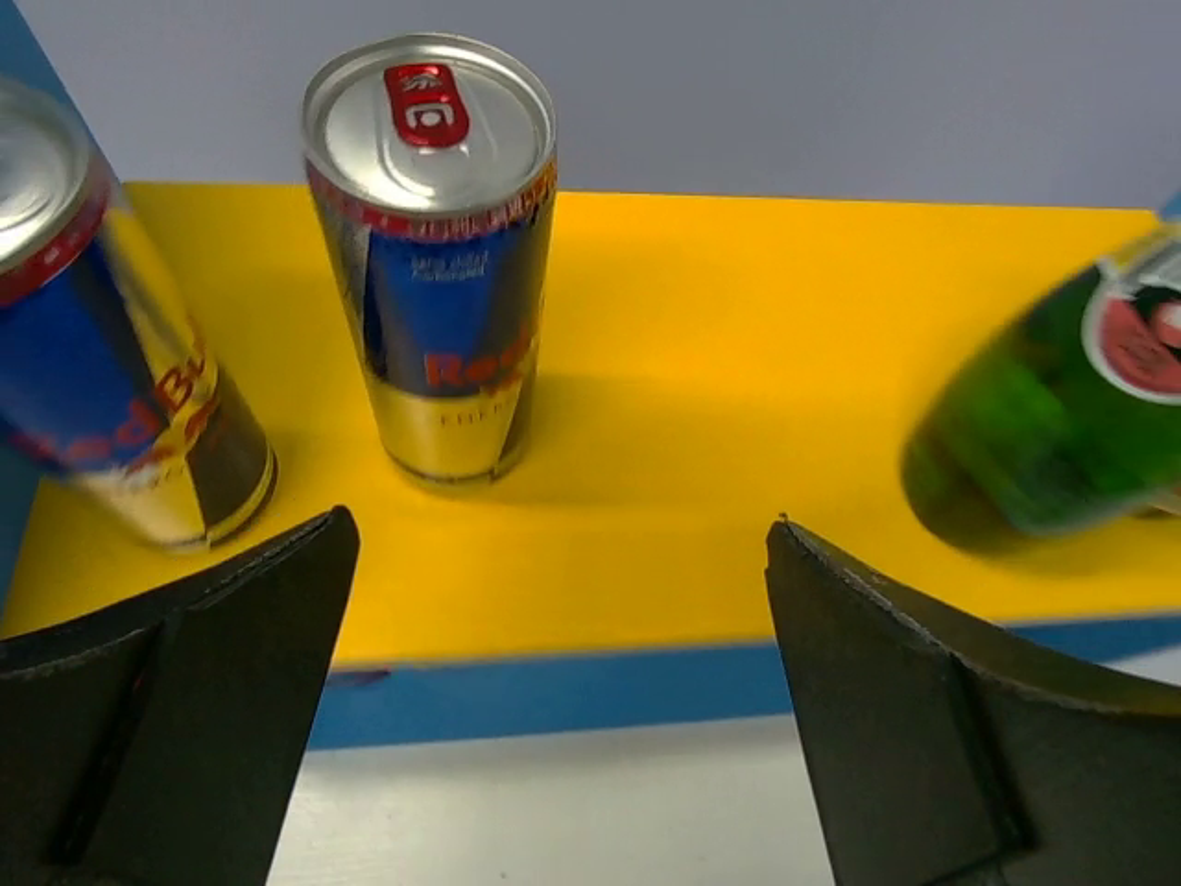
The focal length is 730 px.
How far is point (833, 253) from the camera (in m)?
0.320
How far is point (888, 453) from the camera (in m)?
0.277
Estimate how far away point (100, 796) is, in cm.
7.3
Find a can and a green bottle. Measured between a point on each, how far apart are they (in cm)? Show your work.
Can: pixel (429, 128), depth ≈ 14.0 cm
Green bottle: pixel (1052, 438), depth ≈ 20.4 cm
Gap across the image ≈ 17.4 cm
Depth gap = 20.4 - 14.0 = 6.4 cm
Distance = √(gap across the image² + depth gap²) = √(17.4² + 6.4²) = 18.5 cm
